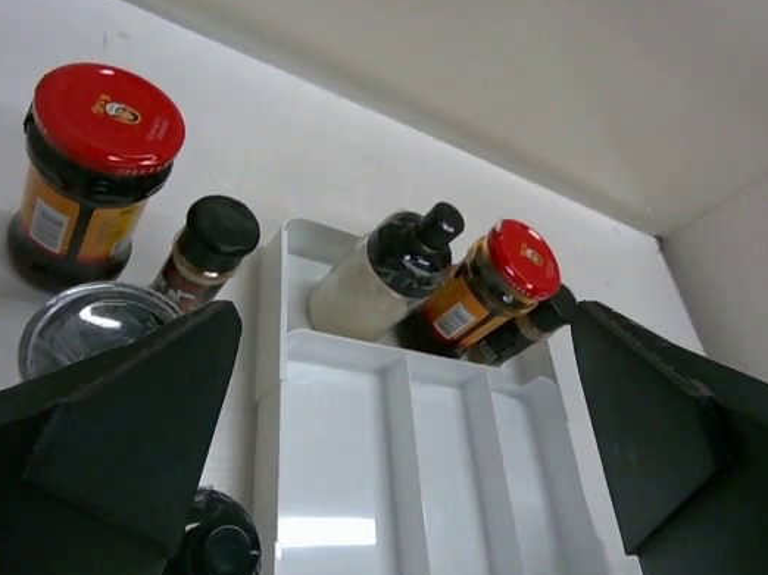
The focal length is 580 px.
<question>How far left/right must the TCP travel to sit in line with the black-capped bottle @ 218,559?
1. right by 6 cm 2. left by 6 cm</question>
<answer>2</answer>
<question>How far is the small dark bottle @ 212,243 laterally from where the fingertips are?
1. right by 11 cm 2. left by 11 cm</question>
<answer>2</answer>
<question>How far forward must the end effector still travel before its fingertips come level with the small dark bottle @ 212,243?
1. 6 cm 2. 22 cm 3. 42 cm 4. 11 cm</question>
<answer>4</answer>
